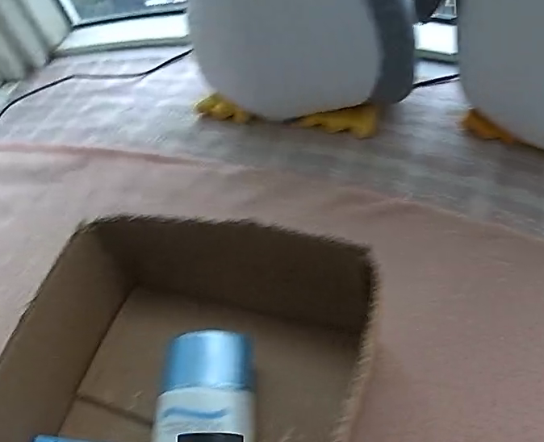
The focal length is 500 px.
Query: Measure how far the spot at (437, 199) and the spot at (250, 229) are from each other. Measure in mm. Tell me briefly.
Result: Somewhere around 142 mm.
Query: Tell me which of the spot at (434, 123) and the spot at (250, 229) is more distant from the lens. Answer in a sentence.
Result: The spot at (434, 123) is deeper.
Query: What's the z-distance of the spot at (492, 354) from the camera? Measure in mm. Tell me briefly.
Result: Somewhere near 233 mm.
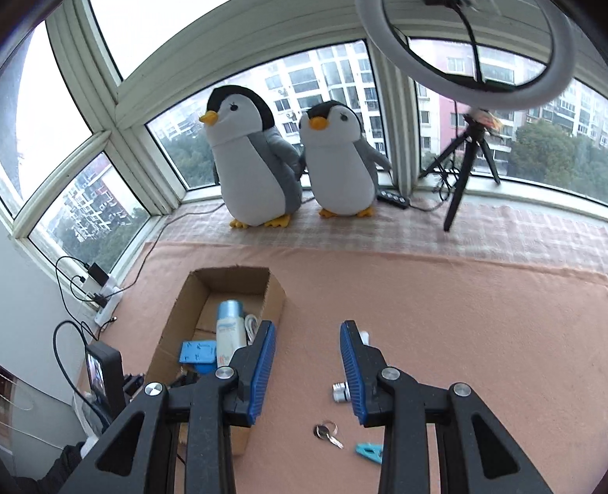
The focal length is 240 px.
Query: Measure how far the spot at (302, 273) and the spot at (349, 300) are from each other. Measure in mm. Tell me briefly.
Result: Somewhere around 95 mm.
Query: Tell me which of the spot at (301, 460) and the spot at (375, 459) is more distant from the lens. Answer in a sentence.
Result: The spot at (301, 460) is deeper.
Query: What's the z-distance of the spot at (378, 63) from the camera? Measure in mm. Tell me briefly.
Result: Somewhere near 290 mm.
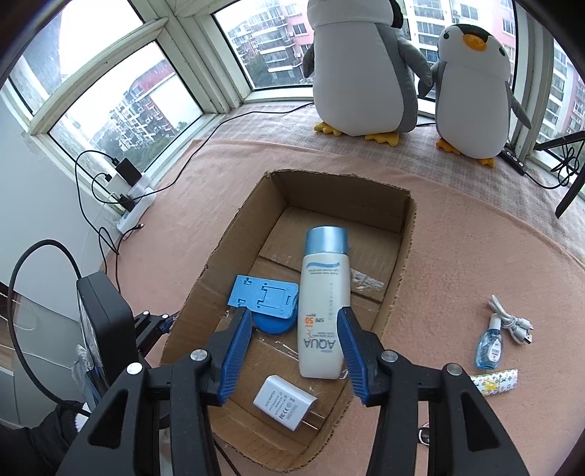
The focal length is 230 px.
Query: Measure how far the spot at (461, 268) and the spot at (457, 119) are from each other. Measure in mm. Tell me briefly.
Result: Somewhere around 209 mm.
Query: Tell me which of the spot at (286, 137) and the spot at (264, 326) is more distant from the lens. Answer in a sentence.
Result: The spot at (286, 137) is deeper.
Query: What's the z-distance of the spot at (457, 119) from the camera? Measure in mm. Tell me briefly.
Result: Somewhere near 209 mm.
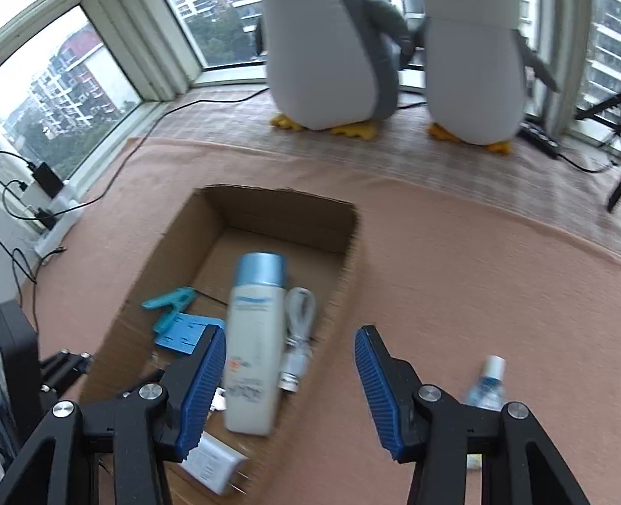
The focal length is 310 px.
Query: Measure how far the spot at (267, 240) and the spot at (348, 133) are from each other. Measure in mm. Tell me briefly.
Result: Somewhere around 172 mm.
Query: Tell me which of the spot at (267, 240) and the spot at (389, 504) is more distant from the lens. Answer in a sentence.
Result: The spot at (267, 240) is deeper.
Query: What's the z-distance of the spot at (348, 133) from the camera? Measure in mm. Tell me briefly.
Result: Somewhere near 361 mm.
